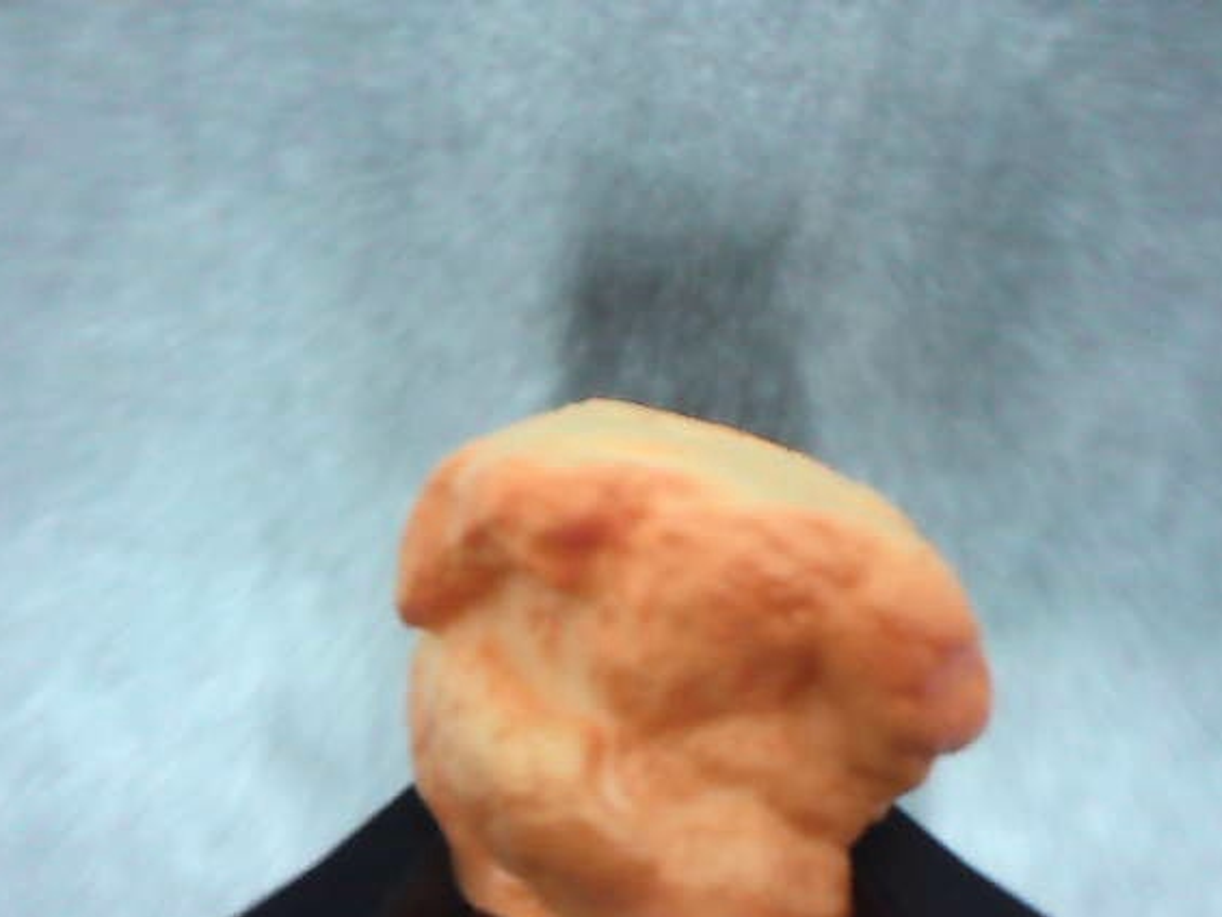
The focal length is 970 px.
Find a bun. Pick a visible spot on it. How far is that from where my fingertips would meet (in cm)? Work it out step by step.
Where the fingertips would meet: pixel (639, 750), depth: about 12.3 cm
Bun: pixel (682, 714), depth: about 7.7 cm
Ahead = object depth - fingertip depth = 7.7 - 12.3 = -4.6 cm
Right of the fingertips: about 0.3 cm
Down from the fingertips: about -1.4 cm
Total distance = sqrt(ahead^2 + right^2 + down^2) = sqrt((-4.6)^2 + 0.3^2 + (-1.4)^2) = 4.8 cm
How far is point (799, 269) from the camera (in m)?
0.117
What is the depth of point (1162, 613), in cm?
12.6
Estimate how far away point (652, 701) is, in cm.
7.6
